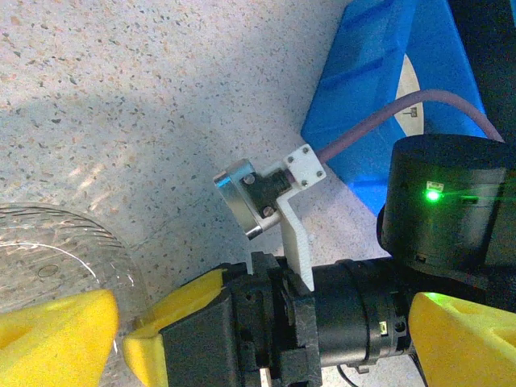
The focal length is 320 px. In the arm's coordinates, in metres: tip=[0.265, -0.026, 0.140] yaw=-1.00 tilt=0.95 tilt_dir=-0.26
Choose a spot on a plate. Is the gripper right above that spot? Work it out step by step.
Plate: at (56, 259)
Where the gripper would land: (105, 267)
Gap right in the image ≈ -0.026 m
Gap up in the image ≈ 0.006 m
Image right, in the arm's axes = (cos(yaw), sin(yaw)) = (cos(-1.00), sin(-1.00)) = (0.540, -0.841)
Image up, in the arm's axes = (-sin(yaw), cos(yaw)) = (0.841, 0.540)
Move = gap right × image right + gap up × image up = -0.026 × (0.540, -0.841) + 0.006 × (0.841, 0.540) = (-0.009, 0.025) m
New position = tip + move = (0.265, -0.026) + (-0.009, 0.025) = (0.256, -0.001) m
Distance to move = √((-0.009)² + 0.025²) = 0.027 m
Lined up (within 0.02 m)? 0.027 ≥ 0.02, so no
